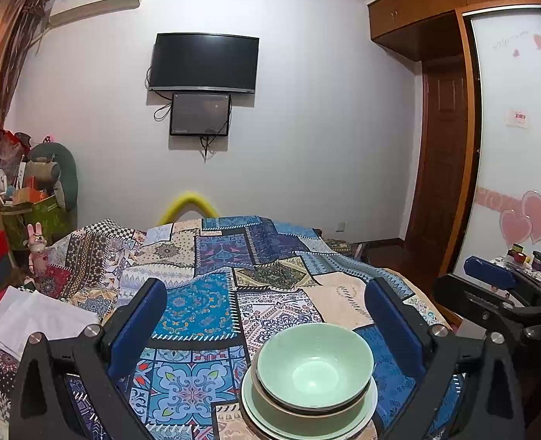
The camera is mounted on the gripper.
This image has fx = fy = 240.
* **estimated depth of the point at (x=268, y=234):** 37.0 in
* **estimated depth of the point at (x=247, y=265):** 29.7 in
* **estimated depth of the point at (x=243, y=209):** 70.1 in
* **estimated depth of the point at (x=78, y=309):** 19.7 in
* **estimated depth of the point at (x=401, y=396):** 10.0 in
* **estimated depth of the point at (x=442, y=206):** 70.4 in
